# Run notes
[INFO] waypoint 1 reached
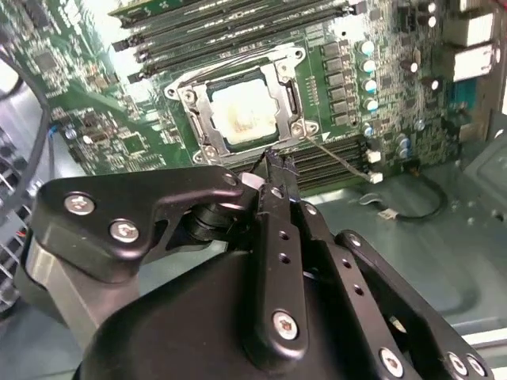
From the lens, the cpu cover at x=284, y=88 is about 22.1 cm away.
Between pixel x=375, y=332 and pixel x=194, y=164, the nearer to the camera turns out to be pixel x=375, y=332.
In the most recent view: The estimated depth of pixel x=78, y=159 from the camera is 24.8 cm.
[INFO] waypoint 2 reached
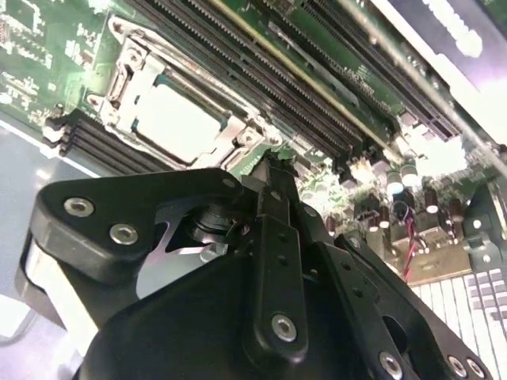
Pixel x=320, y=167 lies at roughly 18.4 cm from the camera.
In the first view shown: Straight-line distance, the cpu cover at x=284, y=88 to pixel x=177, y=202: 15.7 cm.
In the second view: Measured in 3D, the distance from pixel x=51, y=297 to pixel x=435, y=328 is 9.8 cm.
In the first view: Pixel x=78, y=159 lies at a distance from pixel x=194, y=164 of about 9.2 cm.
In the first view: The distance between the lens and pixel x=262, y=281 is 7.1 cm.
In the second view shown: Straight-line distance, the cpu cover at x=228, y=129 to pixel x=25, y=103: 14.1 cm.
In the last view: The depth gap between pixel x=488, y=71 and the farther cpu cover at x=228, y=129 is 10.9 cm.
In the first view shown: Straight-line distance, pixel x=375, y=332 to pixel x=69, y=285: 6.7 cm.
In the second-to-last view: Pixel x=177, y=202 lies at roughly 9.0 cm from the camera.
